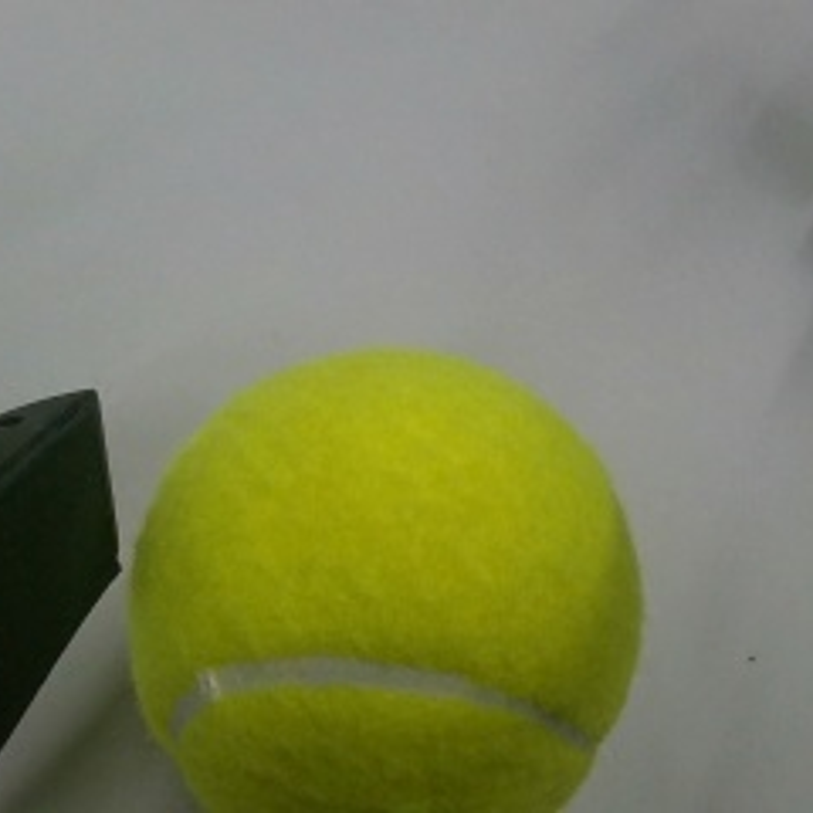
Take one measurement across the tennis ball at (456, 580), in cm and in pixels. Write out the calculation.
Actual size ≈ 5.8 cm
Edge pixels: (133, 580), (638, 580)
Size in pixels = 638 − 133 = 505 px
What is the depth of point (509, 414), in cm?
8.3
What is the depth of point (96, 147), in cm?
16.2
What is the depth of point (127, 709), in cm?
11.5
